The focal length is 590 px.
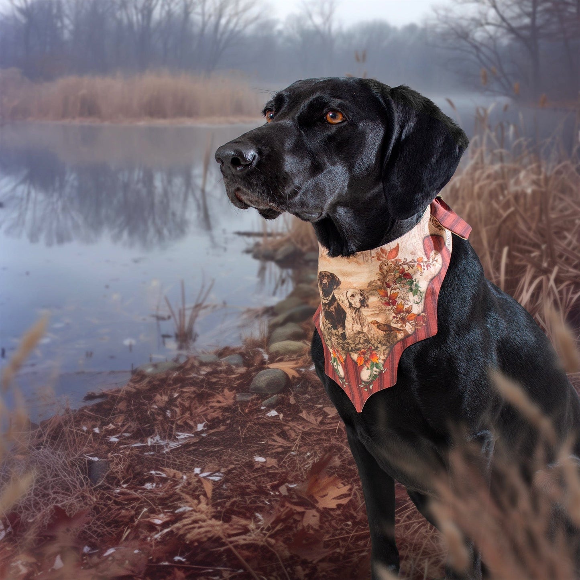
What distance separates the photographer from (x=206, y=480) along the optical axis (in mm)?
2291

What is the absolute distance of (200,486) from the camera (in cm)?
227

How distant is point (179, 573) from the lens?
1907 mm

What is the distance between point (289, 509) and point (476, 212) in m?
1.88

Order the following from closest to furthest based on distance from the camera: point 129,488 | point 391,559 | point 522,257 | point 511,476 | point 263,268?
point 511,476 → point 391,559 → point 129,488 → point 522,257 → point 263,268

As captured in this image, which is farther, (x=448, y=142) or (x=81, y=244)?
(x=81, y=244)

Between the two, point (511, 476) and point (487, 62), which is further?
point (487, 62)

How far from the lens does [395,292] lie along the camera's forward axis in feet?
4.81

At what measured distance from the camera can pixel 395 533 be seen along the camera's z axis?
1965mm

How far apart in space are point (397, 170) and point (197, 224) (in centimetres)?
229

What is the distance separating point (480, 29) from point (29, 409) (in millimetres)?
3140

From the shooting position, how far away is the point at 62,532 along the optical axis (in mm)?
1996

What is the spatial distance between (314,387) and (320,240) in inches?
51.1

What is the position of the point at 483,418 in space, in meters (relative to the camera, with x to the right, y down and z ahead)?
(0.46, 0.31, 1.40)

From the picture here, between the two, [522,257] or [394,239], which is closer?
[394,239]

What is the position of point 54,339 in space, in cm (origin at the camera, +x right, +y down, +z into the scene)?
(-117, 25, 294)

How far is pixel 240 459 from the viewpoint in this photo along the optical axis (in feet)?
7.86

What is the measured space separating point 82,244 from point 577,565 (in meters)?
2.75

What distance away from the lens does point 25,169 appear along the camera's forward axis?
3293mm

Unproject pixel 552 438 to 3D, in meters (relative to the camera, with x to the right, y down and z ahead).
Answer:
(0.56, 0.32, 1.25)

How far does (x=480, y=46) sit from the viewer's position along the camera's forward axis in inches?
136

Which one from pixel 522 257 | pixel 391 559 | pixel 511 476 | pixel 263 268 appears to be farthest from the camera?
pixel 263 268

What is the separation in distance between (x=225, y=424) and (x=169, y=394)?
1.12ft
